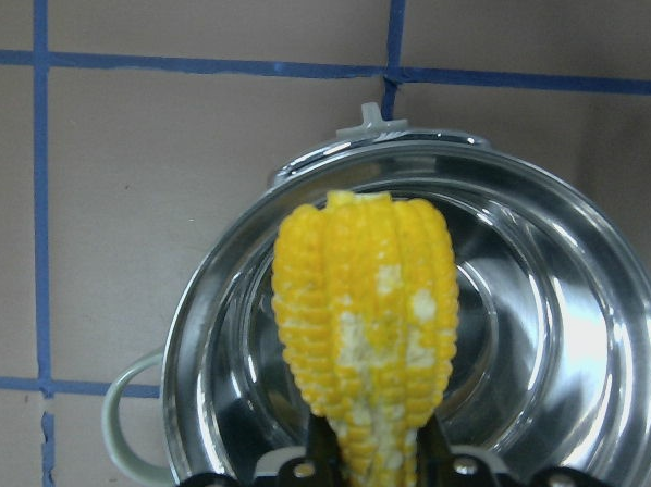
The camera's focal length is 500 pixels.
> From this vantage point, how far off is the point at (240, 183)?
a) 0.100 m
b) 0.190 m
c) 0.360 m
c
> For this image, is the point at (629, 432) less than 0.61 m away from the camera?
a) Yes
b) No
a
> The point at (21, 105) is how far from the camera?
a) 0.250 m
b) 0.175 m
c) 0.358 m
c
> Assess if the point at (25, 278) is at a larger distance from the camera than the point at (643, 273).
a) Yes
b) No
a
